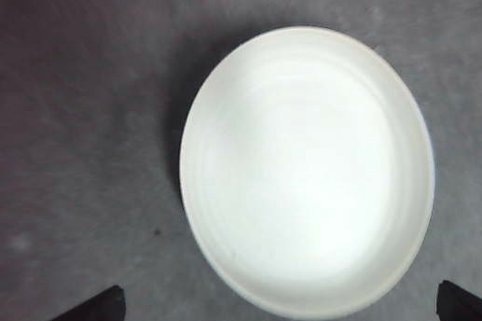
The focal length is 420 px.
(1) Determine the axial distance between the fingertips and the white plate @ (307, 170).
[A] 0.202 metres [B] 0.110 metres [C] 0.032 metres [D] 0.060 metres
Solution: [A]
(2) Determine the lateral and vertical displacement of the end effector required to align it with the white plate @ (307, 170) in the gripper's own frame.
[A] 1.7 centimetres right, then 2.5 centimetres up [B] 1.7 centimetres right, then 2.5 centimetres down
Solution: [B]
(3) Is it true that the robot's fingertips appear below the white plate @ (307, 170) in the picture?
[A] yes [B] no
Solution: [A]
